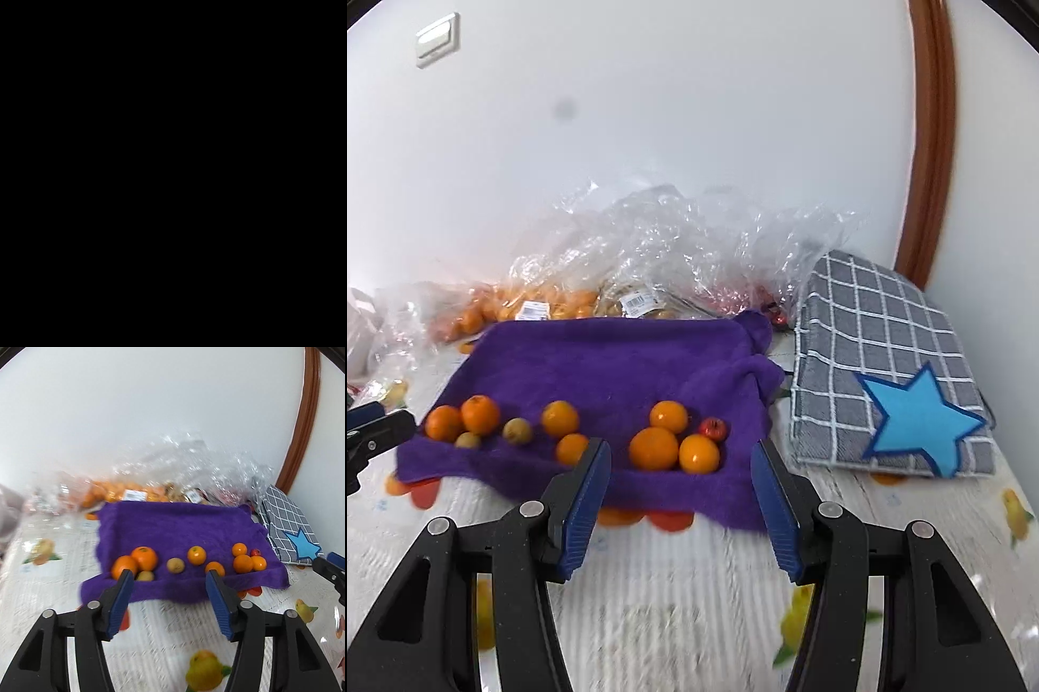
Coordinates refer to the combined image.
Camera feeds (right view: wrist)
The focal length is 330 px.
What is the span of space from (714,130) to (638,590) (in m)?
0.543

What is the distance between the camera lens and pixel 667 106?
0.383 meters

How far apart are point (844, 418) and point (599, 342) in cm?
29.1

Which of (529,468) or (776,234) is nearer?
(529,468)

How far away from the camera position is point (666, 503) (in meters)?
0.227

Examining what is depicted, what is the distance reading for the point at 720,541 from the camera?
0.695ft

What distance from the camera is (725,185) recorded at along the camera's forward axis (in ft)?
1.512

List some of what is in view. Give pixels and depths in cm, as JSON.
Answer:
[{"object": "small red fruit", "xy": [712, 427], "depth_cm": 27.2}, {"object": "tablecloth", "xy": [675, 596], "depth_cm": 17.5}, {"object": "blue star", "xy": [921, 418], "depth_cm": 26.9}, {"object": "purple towel", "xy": [621, 362], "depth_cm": 37.3}]

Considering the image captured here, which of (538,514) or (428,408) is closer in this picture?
(538,514)

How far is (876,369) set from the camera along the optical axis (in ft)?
1.077

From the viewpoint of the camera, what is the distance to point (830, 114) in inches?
15.34

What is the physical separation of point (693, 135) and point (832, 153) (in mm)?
224

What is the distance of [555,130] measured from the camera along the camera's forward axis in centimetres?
38.2

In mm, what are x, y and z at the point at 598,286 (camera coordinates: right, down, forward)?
(-138, -89, 464)

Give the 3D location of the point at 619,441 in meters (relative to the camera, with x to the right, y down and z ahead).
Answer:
(-0.067, 0.086, 0.284)

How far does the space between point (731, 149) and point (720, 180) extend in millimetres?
54

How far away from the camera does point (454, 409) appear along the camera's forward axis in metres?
0.262

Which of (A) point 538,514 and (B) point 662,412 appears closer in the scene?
(A) point 538,514
